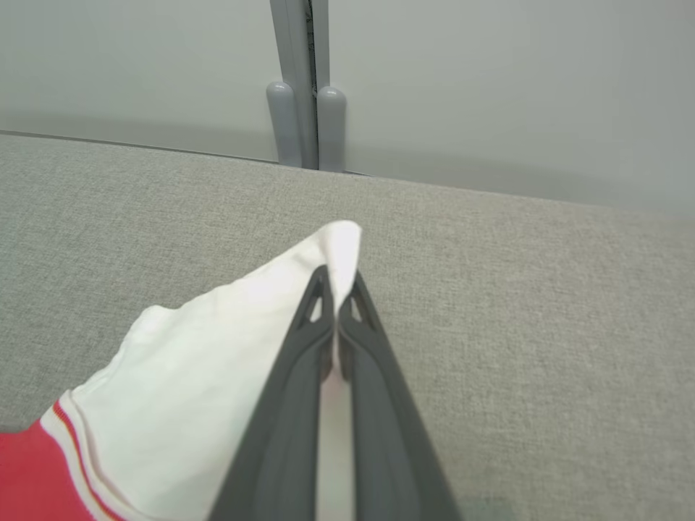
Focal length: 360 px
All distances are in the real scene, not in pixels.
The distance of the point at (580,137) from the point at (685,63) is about 4.8 inches.
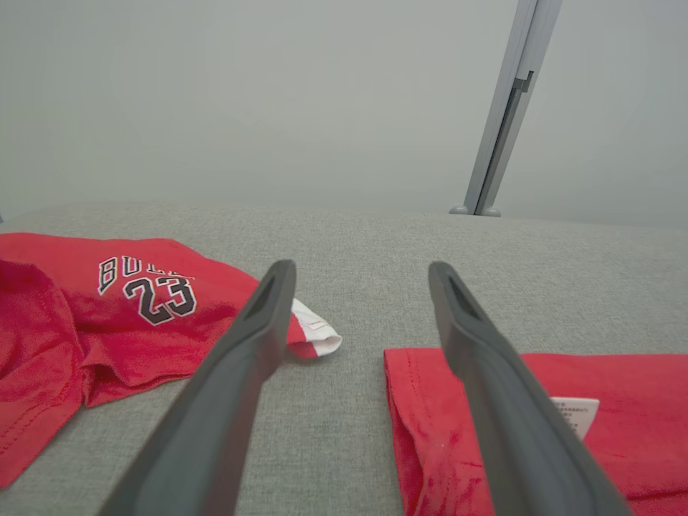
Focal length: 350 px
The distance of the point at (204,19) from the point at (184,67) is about 3.2 inches.
